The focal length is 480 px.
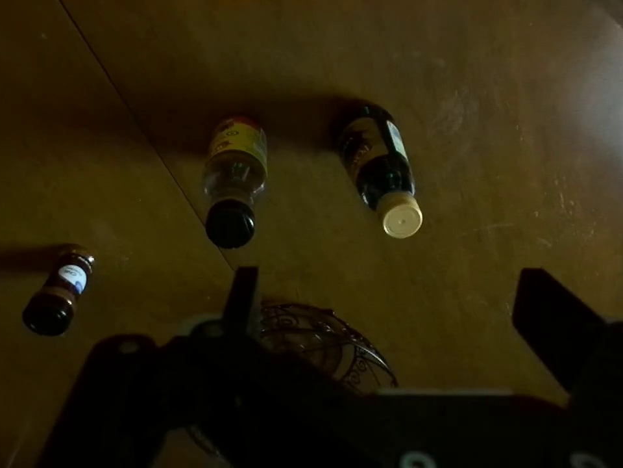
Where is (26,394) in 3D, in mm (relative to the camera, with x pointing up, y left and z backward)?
(-262, 466, -763)

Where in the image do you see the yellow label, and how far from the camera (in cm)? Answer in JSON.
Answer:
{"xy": [239, 139], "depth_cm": 49.1}

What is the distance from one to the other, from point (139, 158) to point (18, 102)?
137mm

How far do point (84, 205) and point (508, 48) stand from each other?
524mm

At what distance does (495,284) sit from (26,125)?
0.65 m

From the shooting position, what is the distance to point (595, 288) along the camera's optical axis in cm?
72.2

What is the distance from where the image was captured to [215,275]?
0.66m

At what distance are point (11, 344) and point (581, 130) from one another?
0.83 m

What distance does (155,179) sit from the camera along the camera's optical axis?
1.883 feet

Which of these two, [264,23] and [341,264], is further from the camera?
[341,264]

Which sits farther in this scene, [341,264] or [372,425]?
[341,264]

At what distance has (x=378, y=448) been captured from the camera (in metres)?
0.07

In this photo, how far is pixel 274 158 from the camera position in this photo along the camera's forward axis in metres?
0.57

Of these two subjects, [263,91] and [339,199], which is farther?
[339,199]

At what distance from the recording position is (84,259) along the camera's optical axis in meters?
0.61

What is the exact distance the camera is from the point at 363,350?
0.75m

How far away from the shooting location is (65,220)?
0.59m

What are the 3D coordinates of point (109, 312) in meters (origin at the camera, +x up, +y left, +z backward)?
(-0.114, 0.293, -0.681)
